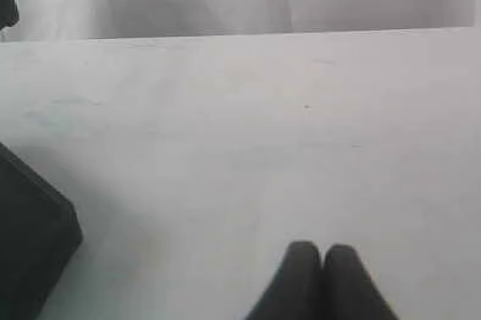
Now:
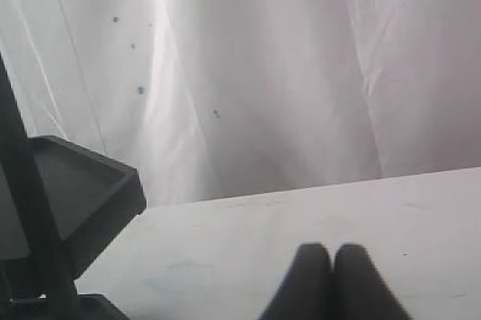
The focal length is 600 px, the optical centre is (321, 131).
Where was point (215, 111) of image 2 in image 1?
out of view
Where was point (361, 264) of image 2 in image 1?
on the gripper
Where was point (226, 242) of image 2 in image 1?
[121, 82]
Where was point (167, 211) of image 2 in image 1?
[56, 47]
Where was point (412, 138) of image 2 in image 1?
out of view
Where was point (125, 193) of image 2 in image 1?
out of view
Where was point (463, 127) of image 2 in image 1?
out of view
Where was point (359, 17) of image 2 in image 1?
out of view
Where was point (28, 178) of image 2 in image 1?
out of view
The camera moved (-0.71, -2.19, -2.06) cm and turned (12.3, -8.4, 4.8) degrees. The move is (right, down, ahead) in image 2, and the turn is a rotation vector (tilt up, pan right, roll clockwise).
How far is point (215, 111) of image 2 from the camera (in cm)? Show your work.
In image 1: out of view, so can't triangulate
Depth ≈ 84.6 cm
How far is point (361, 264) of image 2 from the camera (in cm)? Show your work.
In image 1: it moves with the camera, so can't triangulate
Depth ≈ 10.4 cm
